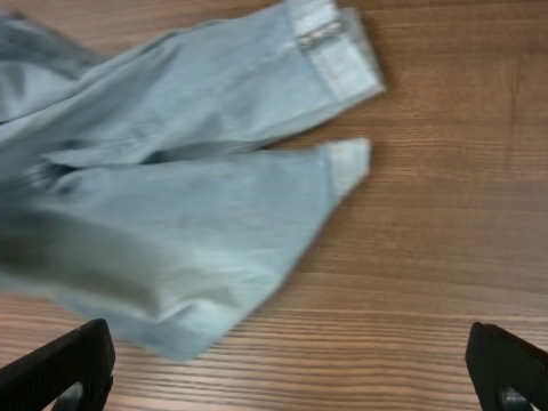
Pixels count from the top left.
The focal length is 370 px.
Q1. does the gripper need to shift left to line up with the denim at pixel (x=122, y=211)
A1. Yes

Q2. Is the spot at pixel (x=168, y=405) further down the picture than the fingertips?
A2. Yes

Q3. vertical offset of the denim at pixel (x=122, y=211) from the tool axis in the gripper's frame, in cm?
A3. Down by 8.8 cm

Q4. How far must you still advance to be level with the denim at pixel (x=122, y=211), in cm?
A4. ~25.8 cm

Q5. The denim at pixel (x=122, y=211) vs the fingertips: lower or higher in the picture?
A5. Higher

